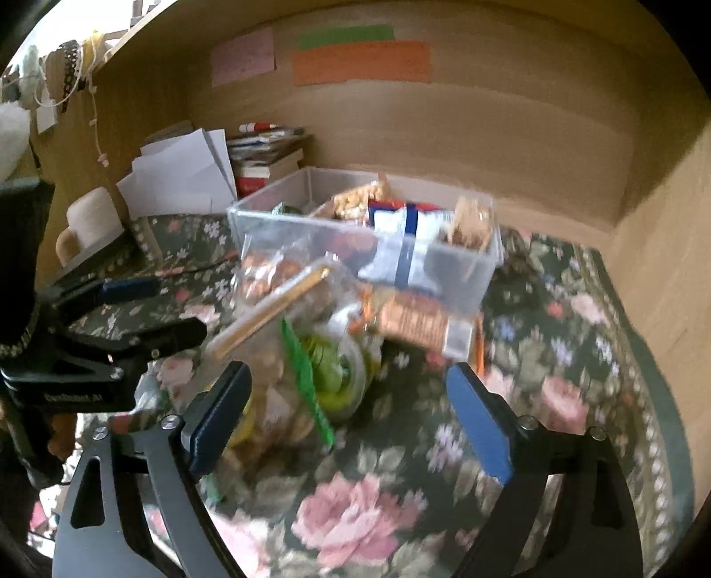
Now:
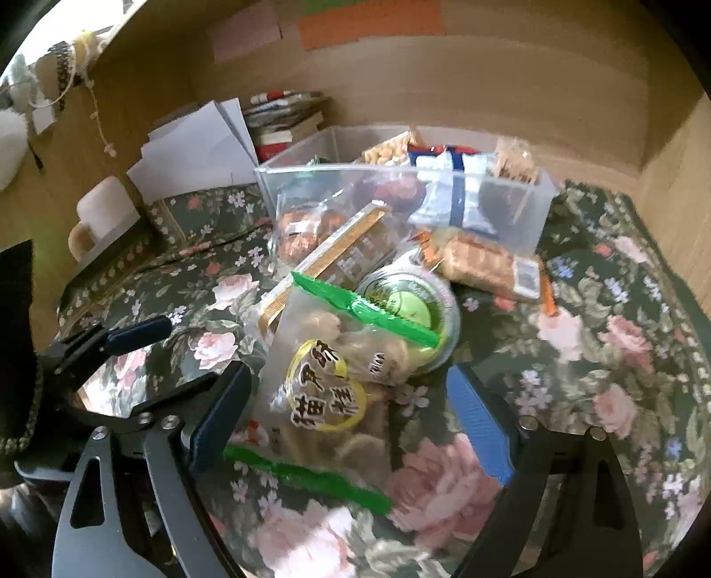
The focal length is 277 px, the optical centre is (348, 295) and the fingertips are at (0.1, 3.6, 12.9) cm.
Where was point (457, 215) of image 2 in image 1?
[402, 274]
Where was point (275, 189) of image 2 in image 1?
[243, 230]
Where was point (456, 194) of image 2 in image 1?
[403, 256]
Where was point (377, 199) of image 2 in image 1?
[330, 251]
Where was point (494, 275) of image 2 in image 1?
[424, 337]
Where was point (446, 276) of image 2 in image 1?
[380, 334]
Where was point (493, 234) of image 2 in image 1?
[438, 292]
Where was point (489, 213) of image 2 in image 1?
[437, 272]
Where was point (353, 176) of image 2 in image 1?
[310, 229]
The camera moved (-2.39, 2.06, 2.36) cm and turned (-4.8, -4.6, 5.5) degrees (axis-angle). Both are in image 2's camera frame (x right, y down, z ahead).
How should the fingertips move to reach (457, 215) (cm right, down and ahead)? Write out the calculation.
In image 1: (402, 274)
Lens distortion: too large to triangulate
Estimated depth ≈ 19.4 cm
Right of the camera ≈ 8.3 cm
Down from the camera ≈ -6.1 cm
Offset = (right, down, depth) - fingertips = (8.3, -6.1, 19.4) - (0.1, 3.6, 12.9) = (8.2, -9.7, 6.5) cm
If I closed now, would that point be between the fingertips? no
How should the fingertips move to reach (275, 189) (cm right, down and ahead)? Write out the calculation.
In image 1: (243, 230)
Lens distortion: too large to triangulate
Estimated depth ≈ 23.6 cm
Right of the camera ≈ -6.7 cm
Down from the camera ≈ -9.8 cm
Offset = (right, down, depth) - fingertips = (-6.7, -9.8, 23.6) - (0.1, 3.6, 12.9) = (-6.8, -13.4, 10.7) cm
If I closed now, would that point be between the fingertips? no
